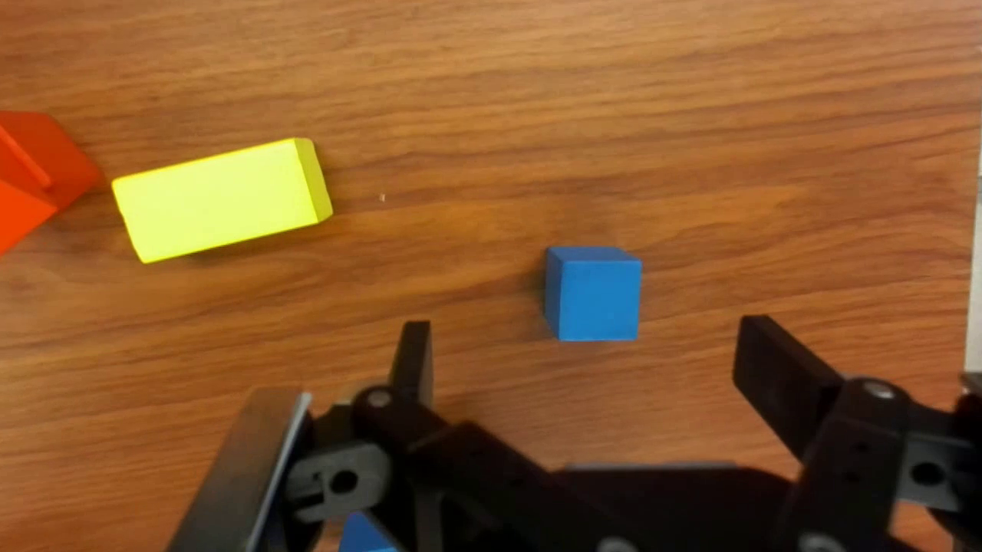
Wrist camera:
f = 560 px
Which way could the blue block @ [591, 273] slide in the image and risk hitting the bright yellow block @ [236, 196], left or right?
left
A pointer held at the blue block @ [591, 273] should indicate the bright yellow block @ [236, 196]. Which way in the image does it aim horizontally, right or left?
left
